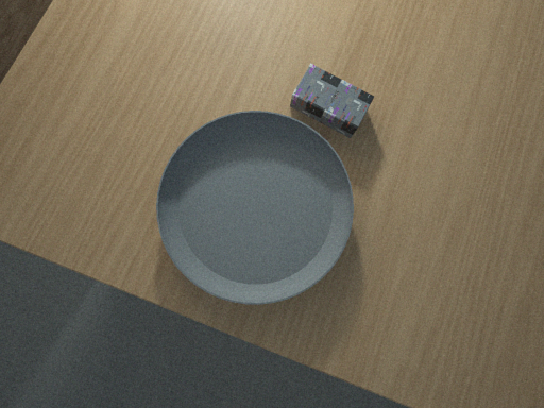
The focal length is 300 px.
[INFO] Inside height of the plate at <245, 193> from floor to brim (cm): 2 centimetres
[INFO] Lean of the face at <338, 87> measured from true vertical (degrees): 90 degrees
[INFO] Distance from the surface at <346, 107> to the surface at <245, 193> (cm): 16 centimetres
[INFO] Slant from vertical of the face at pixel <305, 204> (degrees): 90 degrees
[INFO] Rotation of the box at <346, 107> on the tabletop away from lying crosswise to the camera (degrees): 29 degrees
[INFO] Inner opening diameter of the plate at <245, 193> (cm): 22 centimetres
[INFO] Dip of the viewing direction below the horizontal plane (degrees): 79 degrees
